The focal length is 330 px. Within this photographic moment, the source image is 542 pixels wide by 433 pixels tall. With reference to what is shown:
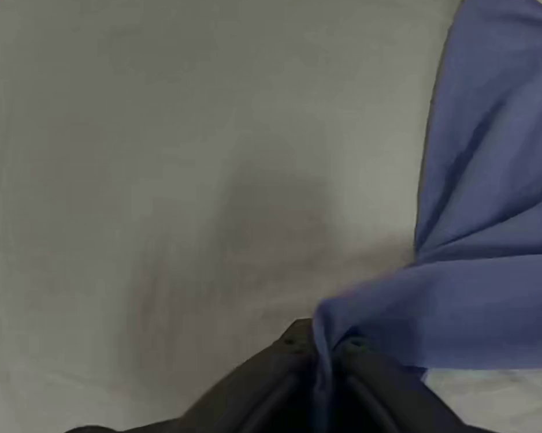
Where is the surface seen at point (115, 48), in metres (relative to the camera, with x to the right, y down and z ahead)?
(-0.118, -0.118, 0.204)

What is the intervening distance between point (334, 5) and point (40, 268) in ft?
0.91

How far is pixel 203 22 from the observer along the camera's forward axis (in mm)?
213

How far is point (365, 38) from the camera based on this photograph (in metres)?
0.21

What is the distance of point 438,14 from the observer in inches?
9.02

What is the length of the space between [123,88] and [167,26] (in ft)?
0.22

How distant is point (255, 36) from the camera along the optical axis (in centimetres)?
20.6

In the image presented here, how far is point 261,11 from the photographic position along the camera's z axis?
0.22m

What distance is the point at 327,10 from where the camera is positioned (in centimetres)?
22.1

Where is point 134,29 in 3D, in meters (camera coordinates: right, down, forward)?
(-0.111, -0.139, 0.213)

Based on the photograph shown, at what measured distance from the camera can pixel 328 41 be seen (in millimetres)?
205

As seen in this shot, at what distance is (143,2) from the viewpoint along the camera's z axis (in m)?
0.23

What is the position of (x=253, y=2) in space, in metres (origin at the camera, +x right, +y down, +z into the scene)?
(-0.020, -0.170, 0.226)

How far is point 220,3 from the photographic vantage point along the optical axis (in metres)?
0.23
